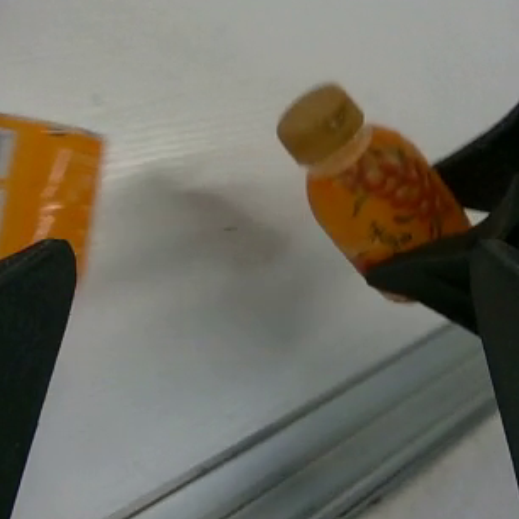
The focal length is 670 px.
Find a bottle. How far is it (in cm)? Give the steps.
Pixel: (380, 200)
Endpoints: (301, 96), (414, 247)
Size in the image = sqrt((414 - 301)^2 + (247 - 96)^2) = 189 px
Real size ≈ 9.0 cm
Distance from the camera = focal length * real size / size in the image = 670 * 9.0 / 189 = 31.9 cm
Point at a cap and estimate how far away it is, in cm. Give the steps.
Pixel: (323, 119)
Endpoints: (285, 148), (352, 98)
Size in the image = sqrt((352 - 285)^2 + (148 - 98)^2) = 84 px
Real size ≈ 4.0 cm
Distance from the camera = focal length * real size / size in the image = 670 * 4.0 / 84 = 31.9 cm
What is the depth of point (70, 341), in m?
0.329
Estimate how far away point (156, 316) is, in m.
0.358
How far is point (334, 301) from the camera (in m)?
0.431
